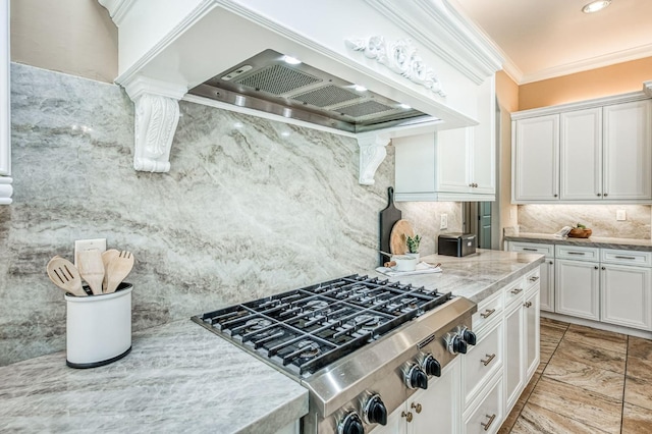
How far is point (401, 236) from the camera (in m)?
2.189
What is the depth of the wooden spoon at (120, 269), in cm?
92.0
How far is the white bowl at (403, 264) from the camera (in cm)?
193.8
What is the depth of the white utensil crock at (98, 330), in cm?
85.5
